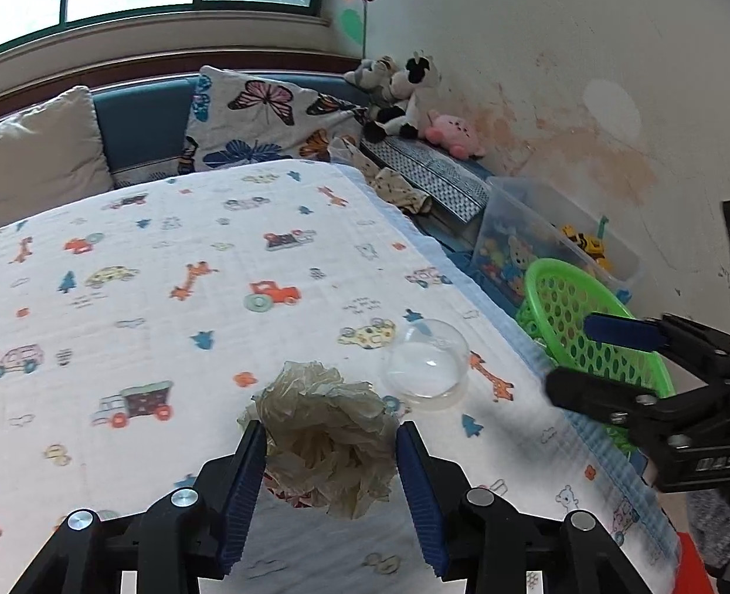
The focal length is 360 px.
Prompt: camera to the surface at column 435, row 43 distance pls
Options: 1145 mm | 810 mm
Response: 1145 mm

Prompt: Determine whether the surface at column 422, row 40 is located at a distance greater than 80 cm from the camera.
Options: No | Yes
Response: Yes

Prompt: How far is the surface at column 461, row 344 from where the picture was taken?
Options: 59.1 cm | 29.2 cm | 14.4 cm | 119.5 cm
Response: 29.2 cm

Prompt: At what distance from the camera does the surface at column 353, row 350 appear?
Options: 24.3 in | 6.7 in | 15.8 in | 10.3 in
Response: 10.3 in

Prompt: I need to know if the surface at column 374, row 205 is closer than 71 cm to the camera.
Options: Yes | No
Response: Yes

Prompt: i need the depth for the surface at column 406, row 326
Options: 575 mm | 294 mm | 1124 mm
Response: 294 mm

